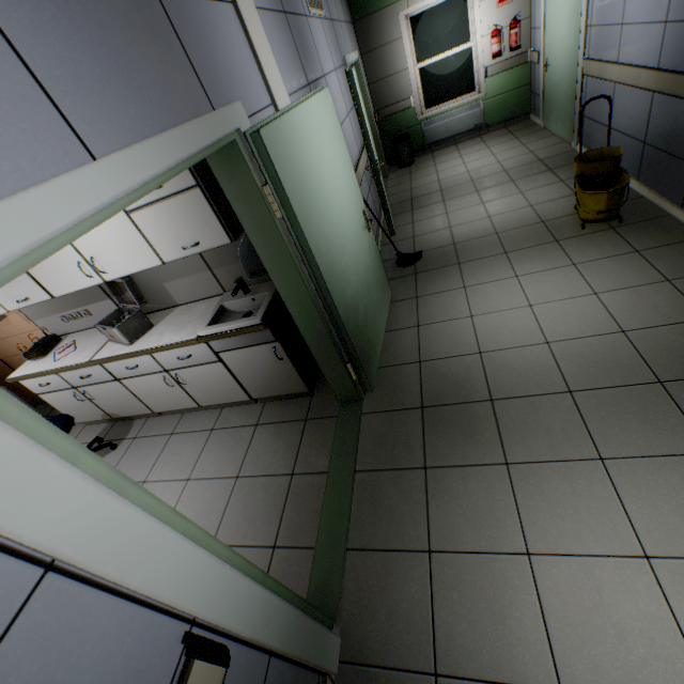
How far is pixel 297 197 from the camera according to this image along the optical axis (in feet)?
6.57

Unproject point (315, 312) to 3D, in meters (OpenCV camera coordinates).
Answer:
(-0.18, -0.20, 2.31)

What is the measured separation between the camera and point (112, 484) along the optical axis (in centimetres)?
83

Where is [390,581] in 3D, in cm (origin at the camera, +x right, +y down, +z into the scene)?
(27, 131, 187)

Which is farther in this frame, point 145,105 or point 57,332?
point 57,332

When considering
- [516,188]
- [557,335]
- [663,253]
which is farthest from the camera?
[516,188]

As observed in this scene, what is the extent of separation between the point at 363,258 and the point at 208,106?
5.83ft

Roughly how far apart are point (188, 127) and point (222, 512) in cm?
246

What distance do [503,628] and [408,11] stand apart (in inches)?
340

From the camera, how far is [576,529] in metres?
1.77

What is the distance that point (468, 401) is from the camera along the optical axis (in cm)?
255

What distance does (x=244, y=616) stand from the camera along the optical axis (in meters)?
1.14

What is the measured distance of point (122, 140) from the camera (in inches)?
41.0

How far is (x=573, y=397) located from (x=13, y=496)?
8.96 feet

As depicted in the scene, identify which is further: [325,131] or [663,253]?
[663,253]

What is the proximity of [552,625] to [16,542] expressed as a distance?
2011 mm

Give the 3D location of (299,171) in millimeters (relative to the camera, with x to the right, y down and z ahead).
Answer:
(-255, -1030, 2066)

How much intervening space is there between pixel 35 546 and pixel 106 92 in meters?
1.20

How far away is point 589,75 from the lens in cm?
430

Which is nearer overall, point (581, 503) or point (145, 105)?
point (145, 105)

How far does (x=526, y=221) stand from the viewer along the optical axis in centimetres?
413

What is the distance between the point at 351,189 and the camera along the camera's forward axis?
2.95 meters

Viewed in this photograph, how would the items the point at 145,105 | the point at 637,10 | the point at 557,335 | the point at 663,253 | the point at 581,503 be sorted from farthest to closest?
the point at 637,10, the point at 663,253, the point at 557,335, the point at 581,503, the point at 145,105
